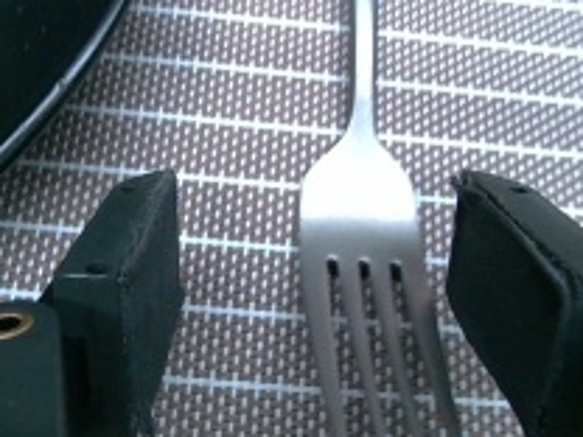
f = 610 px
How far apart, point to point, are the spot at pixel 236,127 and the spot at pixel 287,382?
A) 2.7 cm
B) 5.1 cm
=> B) 5.1 cm
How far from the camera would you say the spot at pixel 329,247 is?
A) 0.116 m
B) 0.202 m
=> A) 0.116 m
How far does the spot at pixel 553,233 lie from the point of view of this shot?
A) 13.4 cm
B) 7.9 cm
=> B) 7.9 cm
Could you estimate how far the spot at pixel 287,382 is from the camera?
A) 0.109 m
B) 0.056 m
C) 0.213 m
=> A) 0.109 m
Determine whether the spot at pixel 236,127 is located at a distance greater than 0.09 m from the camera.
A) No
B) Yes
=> B) Yes
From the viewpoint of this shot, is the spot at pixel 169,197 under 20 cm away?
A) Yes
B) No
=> A) Yes
